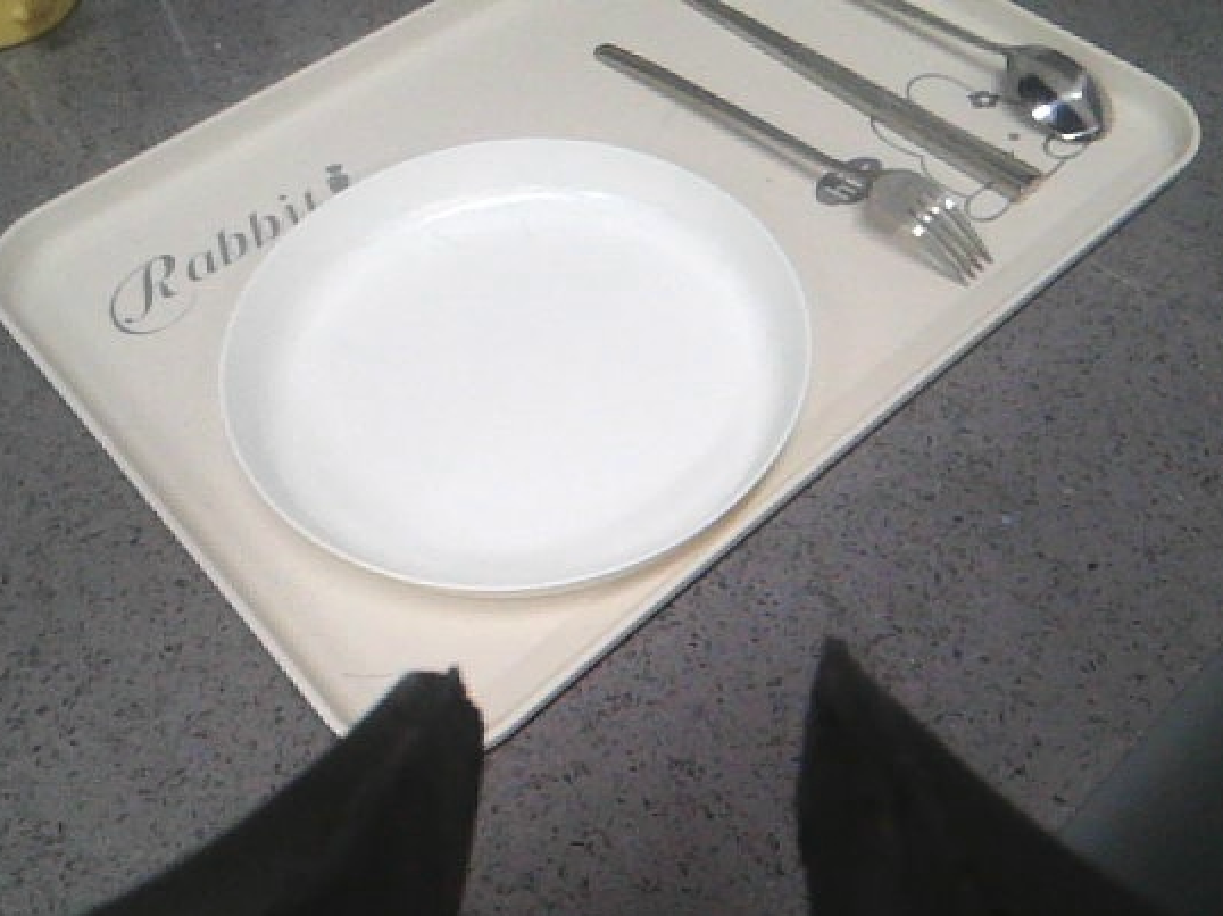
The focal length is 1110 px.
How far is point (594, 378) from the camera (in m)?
0.362
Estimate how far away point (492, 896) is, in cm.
27.8
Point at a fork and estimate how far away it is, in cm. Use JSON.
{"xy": [908, 203], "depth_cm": 40.4}
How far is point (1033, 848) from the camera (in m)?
0.084
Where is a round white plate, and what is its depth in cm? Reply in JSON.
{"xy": [519, 362], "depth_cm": 36.6}
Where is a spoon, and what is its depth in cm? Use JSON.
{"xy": [1060, 96], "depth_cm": 42.5}
